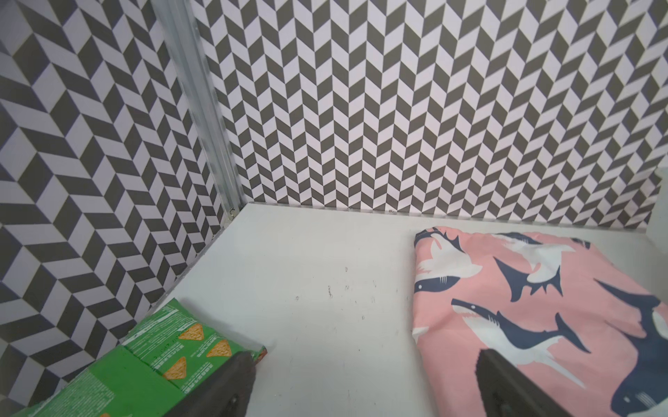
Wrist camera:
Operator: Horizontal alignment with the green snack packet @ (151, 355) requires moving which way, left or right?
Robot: Pretty sure it's left.
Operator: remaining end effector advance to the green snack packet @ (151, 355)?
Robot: It's 8.2 centimetres.
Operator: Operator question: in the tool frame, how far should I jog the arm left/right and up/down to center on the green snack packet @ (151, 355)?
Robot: Move the gripper 18.7 centimetres to the left and 12.5 centimetres down.
